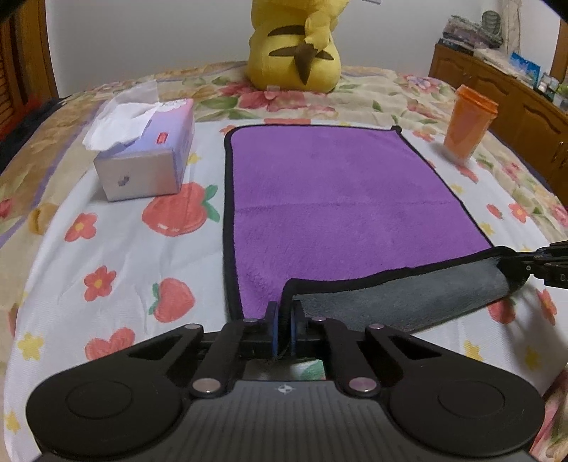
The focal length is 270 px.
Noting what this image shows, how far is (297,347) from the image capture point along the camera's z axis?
0.10 metres

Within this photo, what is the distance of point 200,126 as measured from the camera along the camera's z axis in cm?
37.4

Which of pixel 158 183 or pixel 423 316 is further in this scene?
pixel 158 183

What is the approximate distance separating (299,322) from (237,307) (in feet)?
0.26

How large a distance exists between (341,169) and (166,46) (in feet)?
4.95

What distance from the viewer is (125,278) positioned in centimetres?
18.8

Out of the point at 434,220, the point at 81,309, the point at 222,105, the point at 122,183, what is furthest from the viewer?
the point at 222,105

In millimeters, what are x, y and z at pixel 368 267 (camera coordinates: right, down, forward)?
(69, 18, 216)

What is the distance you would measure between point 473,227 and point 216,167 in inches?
12.79

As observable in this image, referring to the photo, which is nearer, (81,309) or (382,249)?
(81,309)

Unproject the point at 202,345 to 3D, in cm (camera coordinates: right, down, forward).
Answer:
(-3.1, 3.7, 8.9)

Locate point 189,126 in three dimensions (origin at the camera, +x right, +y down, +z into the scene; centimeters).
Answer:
(-12.6, -15.5, 30.3)

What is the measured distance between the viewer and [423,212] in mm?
273

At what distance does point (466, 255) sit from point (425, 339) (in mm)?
121

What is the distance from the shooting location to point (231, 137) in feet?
1.12

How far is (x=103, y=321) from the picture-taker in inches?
6.34

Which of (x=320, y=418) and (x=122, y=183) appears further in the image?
(x=122, y=183)

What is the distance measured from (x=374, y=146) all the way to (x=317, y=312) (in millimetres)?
295

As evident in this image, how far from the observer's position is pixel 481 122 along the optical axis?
12.30 inches

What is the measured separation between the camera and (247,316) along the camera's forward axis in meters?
0.18

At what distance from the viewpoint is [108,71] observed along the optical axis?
3.483 feet

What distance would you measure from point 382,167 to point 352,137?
0.282 feet

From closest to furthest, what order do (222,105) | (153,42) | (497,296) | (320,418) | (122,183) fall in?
(320,418), (497,296), (122,183), (222,105), (153,42)
